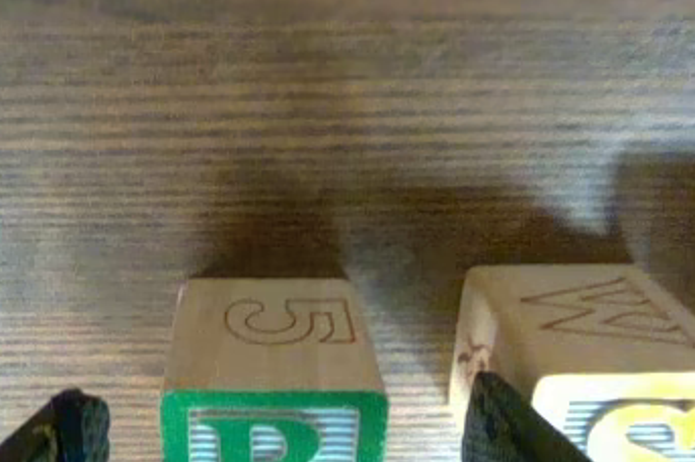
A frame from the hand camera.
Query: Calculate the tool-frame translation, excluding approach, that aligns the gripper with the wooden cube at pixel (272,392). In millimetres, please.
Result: right by 2; up by 11
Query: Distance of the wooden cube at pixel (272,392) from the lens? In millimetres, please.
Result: 86
